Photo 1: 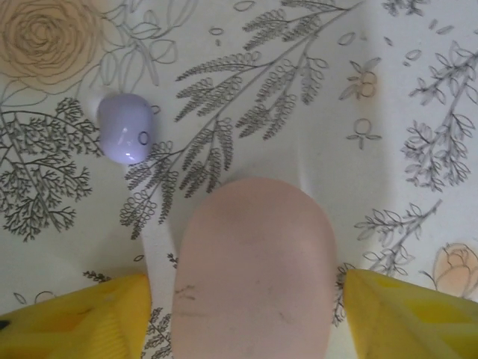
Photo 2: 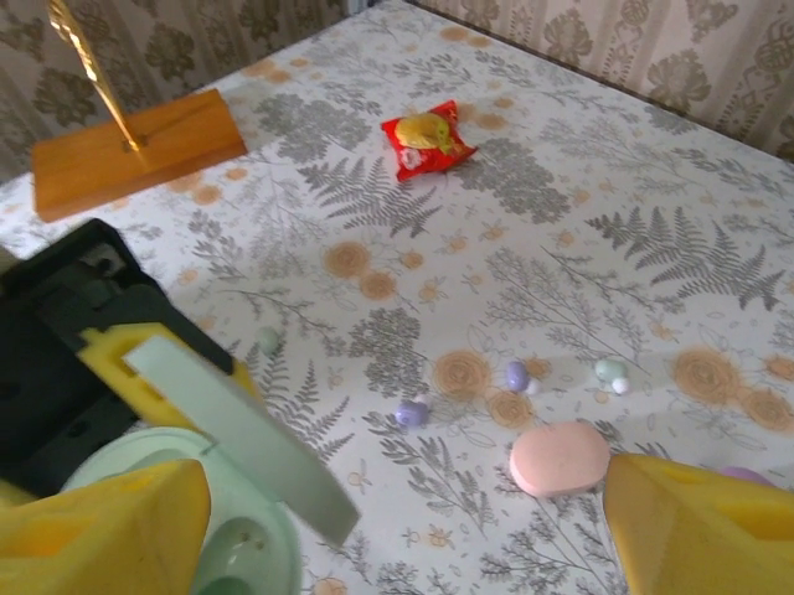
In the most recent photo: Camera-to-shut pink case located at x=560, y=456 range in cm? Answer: Along the camera's viewing axis, the shut pink case located at x=560, y=456 is 29.0 centimetres out.
